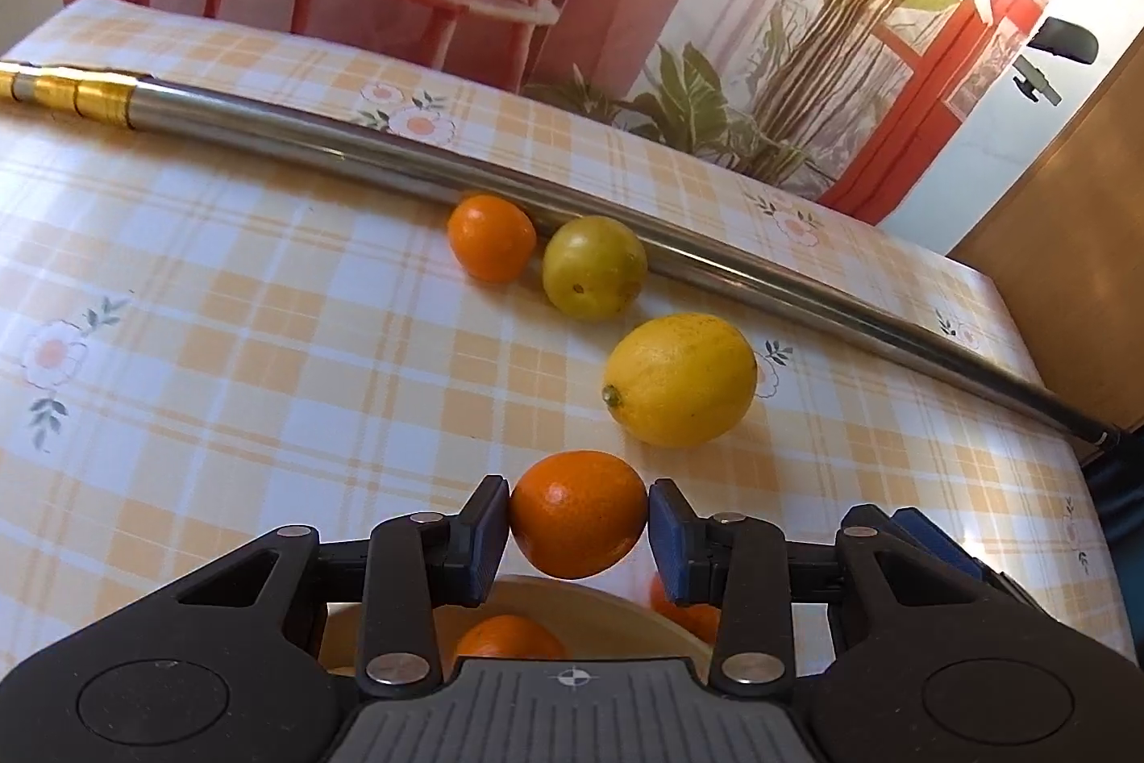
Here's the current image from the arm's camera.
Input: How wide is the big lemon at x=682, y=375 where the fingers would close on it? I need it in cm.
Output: Something like 6.0 cm.
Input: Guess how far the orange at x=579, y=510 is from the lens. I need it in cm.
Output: I'd estimate 13.0 cm.
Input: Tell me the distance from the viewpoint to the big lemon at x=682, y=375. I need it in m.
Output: About 0.219 m.
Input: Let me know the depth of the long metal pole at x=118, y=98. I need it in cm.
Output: Around 22.2 cm.
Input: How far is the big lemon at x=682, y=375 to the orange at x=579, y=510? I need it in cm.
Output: The distance is about 10.0 cm.
